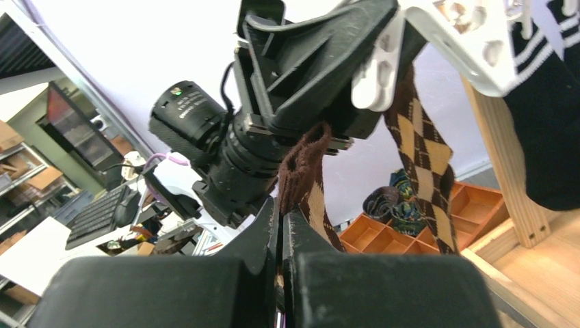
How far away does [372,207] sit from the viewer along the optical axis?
0.71 meters

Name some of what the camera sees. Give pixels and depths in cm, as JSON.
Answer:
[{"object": "clip", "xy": [373, 72], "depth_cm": 13.8}]

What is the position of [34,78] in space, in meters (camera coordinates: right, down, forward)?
(-3.276, -1.164, 3.806)

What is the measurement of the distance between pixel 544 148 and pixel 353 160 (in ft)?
1.56

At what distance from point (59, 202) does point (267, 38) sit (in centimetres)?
451.1

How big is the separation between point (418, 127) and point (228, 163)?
143mm

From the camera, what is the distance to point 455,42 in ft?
0.38

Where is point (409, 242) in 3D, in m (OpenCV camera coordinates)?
(0.255, 0.156, 0.611)

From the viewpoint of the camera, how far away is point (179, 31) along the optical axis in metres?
0.67

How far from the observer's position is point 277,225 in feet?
0.34

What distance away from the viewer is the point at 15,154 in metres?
3.38

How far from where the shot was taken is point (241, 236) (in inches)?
3.68

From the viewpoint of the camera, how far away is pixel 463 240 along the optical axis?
0.57m

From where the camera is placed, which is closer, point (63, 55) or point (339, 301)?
point (339, 301)

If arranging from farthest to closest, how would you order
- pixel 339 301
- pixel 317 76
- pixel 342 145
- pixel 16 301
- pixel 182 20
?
1. pixel 16 301
2. pixel 182 20
3. pixel 342 145
4. pixel 317 76
5. pixel 339 301

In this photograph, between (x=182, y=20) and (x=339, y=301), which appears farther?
(x=182, y=20)

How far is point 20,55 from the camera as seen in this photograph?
11.159ft

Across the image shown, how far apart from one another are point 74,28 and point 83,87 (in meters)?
0.13
